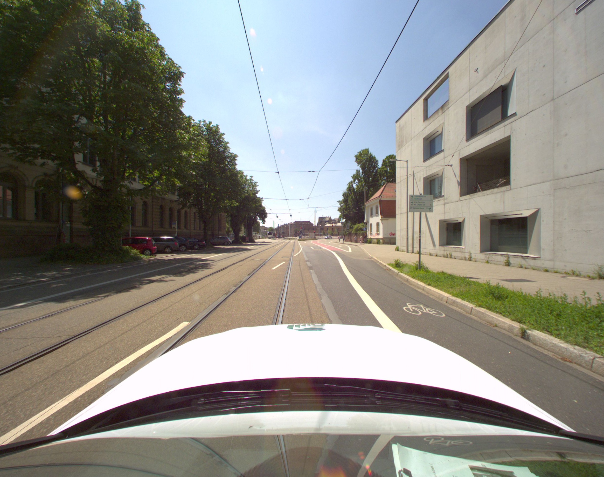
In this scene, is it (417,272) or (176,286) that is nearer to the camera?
(176,286)

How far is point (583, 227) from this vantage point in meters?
8.50

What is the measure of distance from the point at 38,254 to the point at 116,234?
19.2 ft

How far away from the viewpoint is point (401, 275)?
9552 mm

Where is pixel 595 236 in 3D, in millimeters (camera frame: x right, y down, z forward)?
(10286, -69, 8166)

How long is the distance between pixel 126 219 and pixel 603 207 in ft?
73.0

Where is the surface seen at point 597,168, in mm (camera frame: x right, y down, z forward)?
(10278, -2410, 8062)

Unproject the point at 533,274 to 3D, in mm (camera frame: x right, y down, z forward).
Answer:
(8976, 1377, 9057)

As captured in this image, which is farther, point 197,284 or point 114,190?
point 114,190

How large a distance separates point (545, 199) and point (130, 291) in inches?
610

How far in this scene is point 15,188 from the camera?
15506mm

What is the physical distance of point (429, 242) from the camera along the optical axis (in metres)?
18.5

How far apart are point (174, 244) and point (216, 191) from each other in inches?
371

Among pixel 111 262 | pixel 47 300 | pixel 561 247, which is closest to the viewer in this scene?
pixel 47 300

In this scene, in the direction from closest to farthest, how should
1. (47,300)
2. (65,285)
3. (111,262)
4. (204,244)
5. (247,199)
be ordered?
(47,300), (65,285), (111,262), (204,244), (247,199)

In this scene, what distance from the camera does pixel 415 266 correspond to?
10.6m

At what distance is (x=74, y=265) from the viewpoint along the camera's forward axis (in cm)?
1191

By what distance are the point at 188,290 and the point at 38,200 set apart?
19381 millimetres

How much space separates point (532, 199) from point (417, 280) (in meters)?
7.26

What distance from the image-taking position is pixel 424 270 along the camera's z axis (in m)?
9.91

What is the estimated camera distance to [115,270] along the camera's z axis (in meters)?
10.3

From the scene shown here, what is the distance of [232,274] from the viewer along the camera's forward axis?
8955 millimetres

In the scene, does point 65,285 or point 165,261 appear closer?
point 65,285
